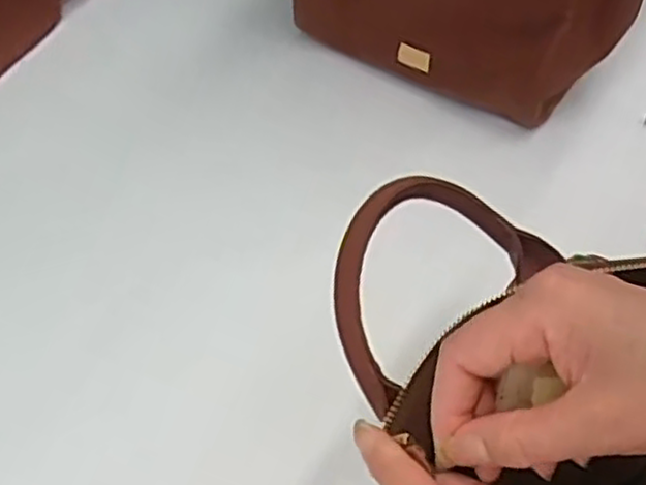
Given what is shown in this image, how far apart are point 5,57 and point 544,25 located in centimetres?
44.9

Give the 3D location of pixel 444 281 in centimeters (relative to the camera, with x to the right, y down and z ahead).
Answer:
(8.3, 2.6, 51.4)

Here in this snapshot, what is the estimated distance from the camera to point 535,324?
0.821ft

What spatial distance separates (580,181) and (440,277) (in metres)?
0.159

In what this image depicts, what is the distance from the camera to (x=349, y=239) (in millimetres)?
338

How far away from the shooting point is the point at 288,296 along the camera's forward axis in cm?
59.9

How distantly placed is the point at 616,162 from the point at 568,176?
44 millimetres

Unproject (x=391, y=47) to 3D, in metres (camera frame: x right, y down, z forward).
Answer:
(0.061, -0.158, 0.661)

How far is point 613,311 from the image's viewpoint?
9.58 inches

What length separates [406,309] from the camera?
1.713ft

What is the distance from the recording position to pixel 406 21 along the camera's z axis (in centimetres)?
63.3

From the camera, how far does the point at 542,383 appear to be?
0.911 ft

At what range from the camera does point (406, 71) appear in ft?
2.193

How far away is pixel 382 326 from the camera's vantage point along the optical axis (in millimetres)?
524

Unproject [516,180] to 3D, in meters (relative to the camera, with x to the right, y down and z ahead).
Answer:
(0.150, -0.048, 0.590)

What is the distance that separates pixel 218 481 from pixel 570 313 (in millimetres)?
334
